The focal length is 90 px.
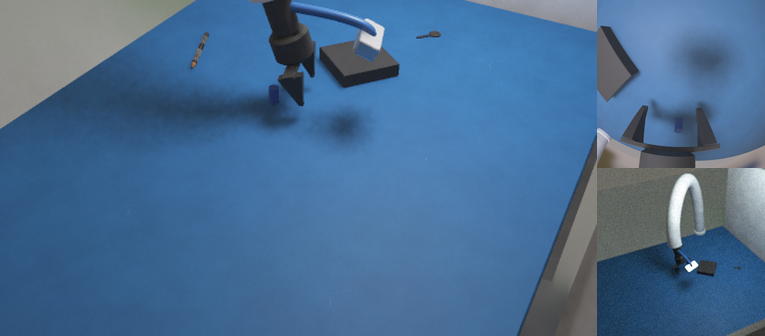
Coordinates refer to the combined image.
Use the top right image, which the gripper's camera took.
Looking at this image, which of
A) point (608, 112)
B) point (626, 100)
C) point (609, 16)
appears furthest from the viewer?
point (608, 112)

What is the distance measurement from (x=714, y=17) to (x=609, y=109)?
29.0cm

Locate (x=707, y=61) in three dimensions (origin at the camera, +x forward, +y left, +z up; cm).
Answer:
(11.3, -3.7, 3.2)

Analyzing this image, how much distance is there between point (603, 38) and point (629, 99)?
0.119 metres

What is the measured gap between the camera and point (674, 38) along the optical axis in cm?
10.0

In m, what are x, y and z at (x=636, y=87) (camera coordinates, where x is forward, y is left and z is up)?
(0.132, 0.075, -0.006)

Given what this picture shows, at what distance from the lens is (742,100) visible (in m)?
0.142

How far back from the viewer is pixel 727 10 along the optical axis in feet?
0.255

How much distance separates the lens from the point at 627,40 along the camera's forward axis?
9.9cm

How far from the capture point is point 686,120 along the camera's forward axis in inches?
6.39

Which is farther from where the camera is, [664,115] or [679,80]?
[664,115]

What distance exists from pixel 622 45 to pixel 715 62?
0.144 m

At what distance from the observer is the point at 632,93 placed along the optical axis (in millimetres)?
137

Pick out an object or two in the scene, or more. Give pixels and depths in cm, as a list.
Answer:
- box (608,63): 8.9 cm
- cap (678,125): 13.9 cm

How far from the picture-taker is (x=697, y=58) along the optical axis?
0.112m

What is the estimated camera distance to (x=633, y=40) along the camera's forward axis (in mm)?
100

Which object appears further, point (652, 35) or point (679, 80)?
point (679, 80)
